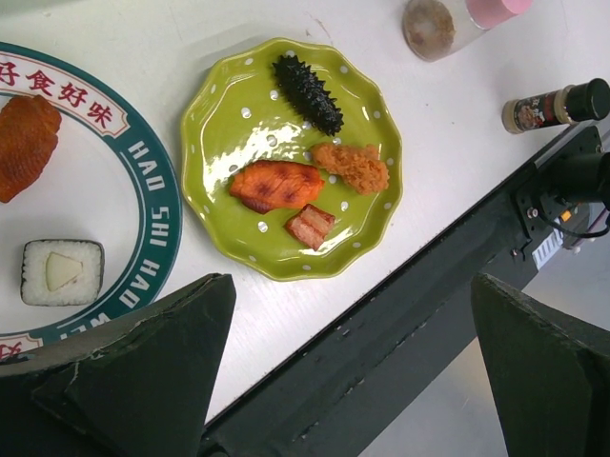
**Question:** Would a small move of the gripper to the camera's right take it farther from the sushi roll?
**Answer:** yes

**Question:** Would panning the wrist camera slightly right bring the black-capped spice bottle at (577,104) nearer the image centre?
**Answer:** yes

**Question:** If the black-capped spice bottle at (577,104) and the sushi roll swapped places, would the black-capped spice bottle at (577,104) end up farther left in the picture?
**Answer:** yes

